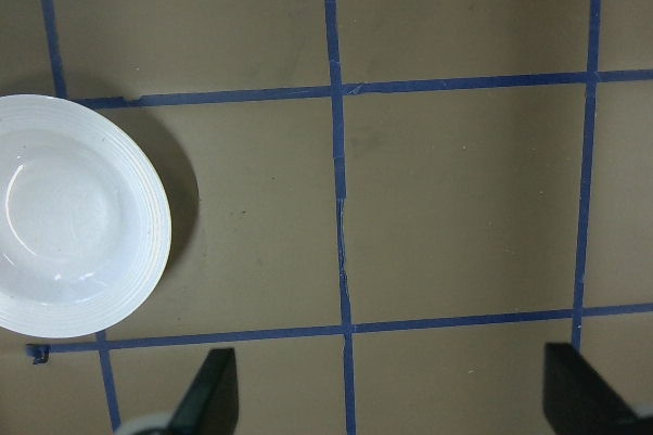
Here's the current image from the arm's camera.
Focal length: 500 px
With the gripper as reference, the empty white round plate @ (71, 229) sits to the left.
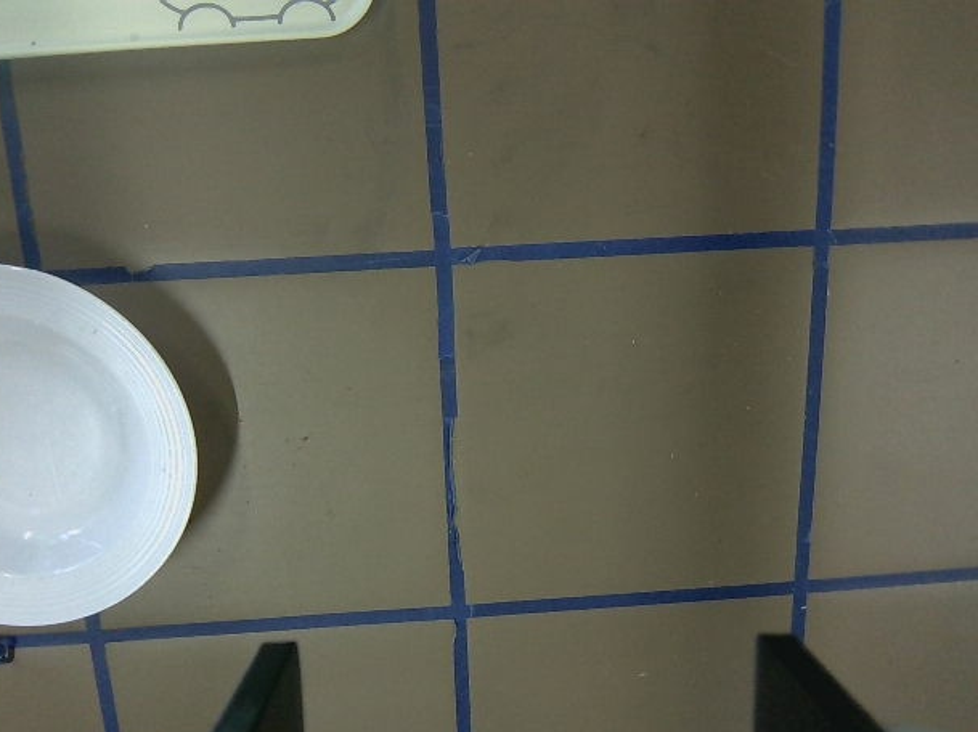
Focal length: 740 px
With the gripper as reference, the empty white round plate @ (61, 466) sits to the left.
